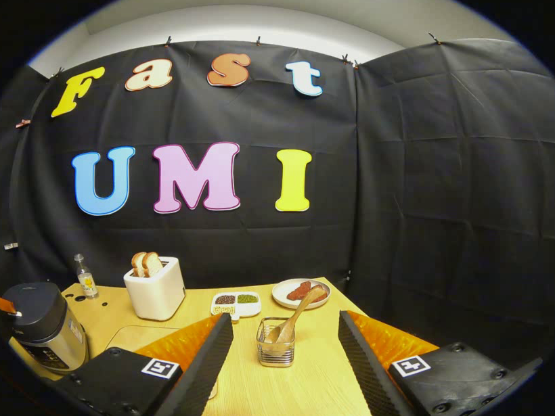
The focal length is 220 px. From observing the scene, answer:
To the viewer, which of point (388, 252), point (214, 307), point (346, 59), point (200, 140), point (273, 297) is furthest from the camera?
point (346, 59)

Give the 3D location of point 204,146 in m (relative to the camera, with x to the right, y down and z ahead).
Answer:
(-0.299, -0.286, 0.819)

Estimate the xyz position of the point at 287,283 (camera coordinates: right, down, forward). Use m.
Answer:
(0.038, 0.322, 0.770)

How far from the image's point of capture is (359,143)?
112.7cm

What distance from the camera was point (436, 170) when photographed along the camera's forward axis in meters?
0.74

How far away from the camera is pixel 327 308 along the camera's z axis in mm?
587

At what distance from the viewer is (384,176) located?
99.0cm

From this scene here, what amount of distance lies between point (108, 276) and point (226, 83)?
1106mm

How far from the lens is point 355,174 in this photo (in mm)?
1145

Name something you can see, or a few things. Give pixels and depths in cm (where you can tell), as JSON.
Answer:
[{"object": "wooden table", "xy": [291, 397]}, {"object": "wooden spoon", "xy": [298, 314], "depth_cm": 39.7}, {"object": "divided seasoning dish", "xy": [235, 302], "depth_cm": 63.3}, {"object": "white toaster", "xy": [156, 288], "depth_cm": 49.1}, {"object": "small bottle", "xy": [86, 278]}, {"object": "rice cooker", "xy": [47, 332]}]

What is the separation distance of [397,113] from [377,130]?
0.17 m

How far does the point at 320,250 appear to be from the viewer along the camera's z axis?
106.8cm

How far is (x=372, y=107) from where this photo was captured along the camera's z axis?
1.04 metres

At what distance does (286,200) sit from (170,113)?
683mm

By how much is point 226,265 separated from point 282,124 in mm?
773

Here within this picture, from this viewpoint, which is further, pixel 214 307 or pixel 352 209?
pixel 352 209

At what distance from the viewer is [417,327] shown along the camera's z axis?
0.70m

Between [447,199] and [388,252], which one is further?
[388,252]
